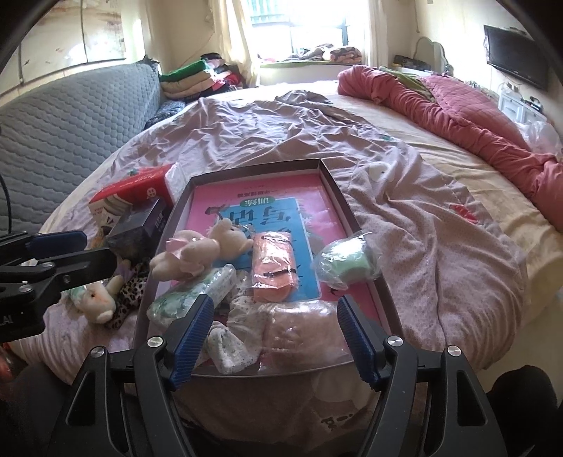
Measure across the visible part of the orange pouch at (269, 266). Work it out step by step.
True size ~ 3.8 cm
Opposite edges: (252, 266), (295, 266)
Apparent size = 295 - 252 = 43 px
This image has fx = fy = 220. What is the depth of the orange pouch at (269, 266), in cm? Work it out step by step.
Depth = focal length * true size / apparent size = 220 * 3.8 / 43 = 19.4 cm
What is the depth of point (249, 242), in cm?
21.4
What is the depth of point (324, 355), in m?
0.14
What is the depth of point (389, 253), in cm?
21.4
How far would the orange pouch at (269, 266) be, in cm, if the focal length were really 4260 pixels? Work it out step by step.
Depth = focal length * true size / apparent size = 4260 * 3.8 / 43 = 376.5 cm
